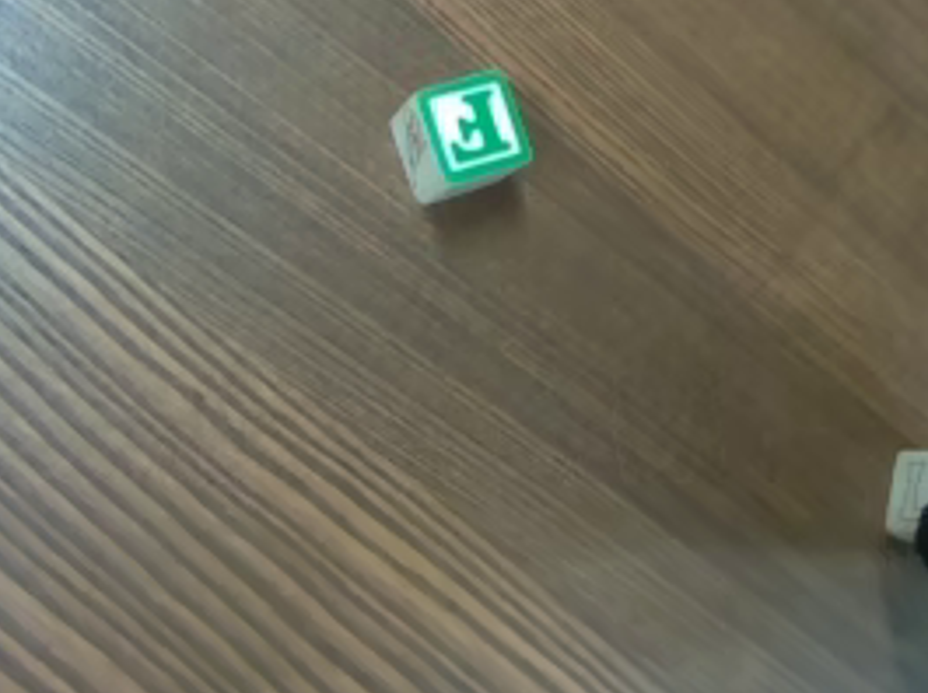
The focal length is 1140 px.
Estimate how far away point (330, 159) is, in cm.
34.8
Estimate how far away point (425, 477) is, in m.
0.340
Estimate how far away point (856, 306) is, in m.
0.399
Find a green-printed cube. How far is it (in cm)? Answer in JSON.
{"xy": [456, 124], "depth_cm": 33.2}
